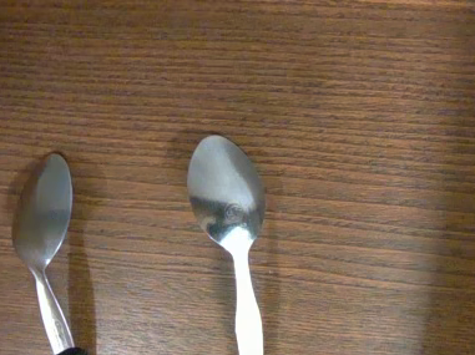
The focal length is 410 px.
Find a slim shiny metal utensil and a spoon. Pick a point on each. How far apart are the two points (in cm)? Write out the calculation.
Slim shiny metal utensil: pixel (46, 194), depth ~ 15.6 cm
Spoon: pixel (225, 184), depth ~ 15.5 cm
Gap across the image ~ 6.9 cm
Depth gap = 15.6 - 15.5 = 0.1 cm
Total distance = sqrt(gap across the image**2 + depth gap**2) = sqrt(6.9**2 + 0.1**2) = 6.9 cm
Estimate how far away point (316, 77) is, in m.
0.14
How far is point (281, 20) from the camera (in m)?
0.14
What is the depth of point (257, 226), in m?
0.16
